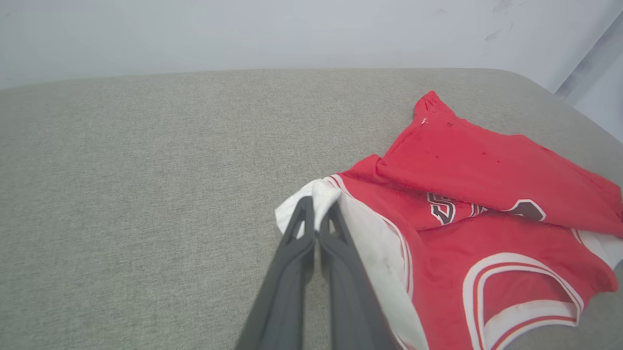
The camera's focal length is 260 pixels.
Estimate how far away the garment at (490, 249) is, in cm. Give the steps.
True size ≈ 23.5 cm
Endpoints: (389, 149), (567, 325)
Size in the image = √((567 - 389)² + (325 - 149)²) = 250 px
Distance = focal length × true size / size in the image = 260 × 23.5 / 250 = 24.4 cm
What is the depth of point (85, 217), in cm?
21.1
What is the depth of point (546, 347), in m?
0.21
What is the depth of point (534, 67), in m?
0.85
